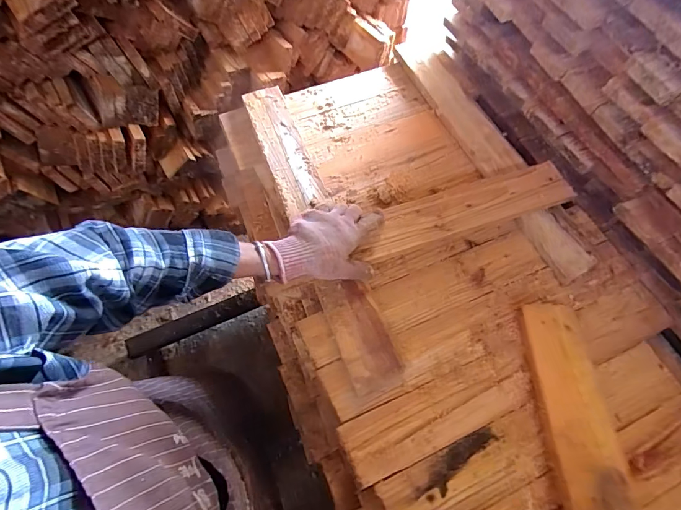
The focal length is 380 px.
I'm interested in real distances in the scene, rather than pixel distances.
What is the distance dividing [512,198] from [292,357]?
42.2cm

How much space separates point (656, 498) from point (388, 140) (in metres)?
0.606

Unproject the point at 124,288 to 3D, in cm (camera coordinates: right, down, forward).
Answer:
(-19.0, 3.0, 33.3)

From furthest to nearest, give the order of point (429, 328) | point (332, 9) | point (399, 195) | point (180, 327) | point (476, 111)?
point (180, 327), point (332, 9), point (476, 111), point (399, 195), point (429, 328)

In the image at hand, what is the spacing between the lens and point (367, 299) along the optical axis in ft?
1.706

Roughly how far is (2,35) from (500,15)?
0.779 meters

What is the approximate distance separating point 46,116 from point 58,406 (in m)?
0.632

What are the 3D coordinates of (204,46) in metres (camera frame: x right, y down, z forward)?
(-0.281, -0.431, 0.777)

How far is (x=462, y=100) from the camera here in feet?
2.292

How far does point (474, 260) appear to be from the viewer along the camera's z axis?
57.1cm

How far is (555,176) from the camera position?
59.7cm

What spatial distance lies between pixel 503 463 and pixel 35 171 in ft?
3.025

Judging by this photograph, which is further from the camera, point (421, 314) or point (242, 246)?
point (421, 314)

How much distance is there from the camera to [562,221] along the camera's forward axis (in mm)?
587

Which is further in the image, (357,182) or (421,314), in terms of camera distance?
(357,182)

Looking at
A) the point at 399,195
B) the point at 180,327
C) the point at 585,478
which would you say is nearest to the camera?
the point at 585,478

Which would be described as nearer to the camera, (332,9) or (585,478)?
(585,478)

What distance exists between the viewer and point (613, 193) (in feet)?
1.956

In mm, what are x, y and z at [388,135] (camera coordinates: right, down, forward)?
(87, -217, 684)

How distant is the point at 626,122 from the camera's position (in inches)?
20.00

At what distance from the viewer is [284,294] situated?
58.0cm

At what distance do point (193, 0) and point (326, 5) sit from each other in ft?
0.884

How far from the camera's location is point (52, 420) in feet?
0.746
